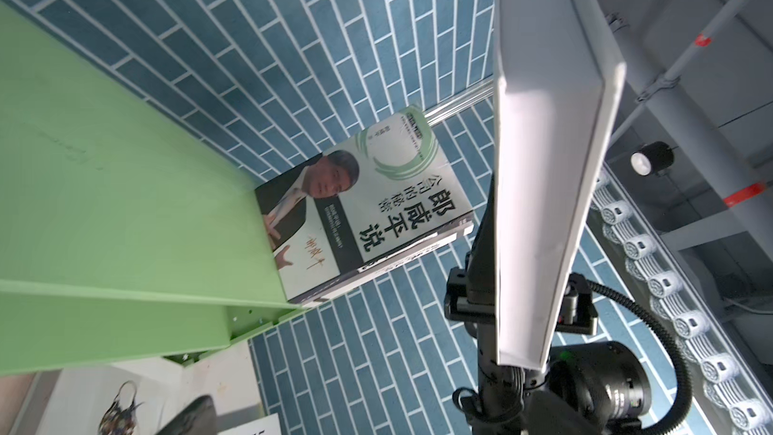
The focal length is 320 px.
In the hand cam, gripper up or down to aim squarely at the white book near 539,187?
In the picture, up.

Is the gripper going to be short of the white book near 539,187 even after moving 1 cm in the direction it points?
Yes.

Which side would I find the white book near 539,187 on relative to my fingers, left or right?
The white book near 539,187? right.

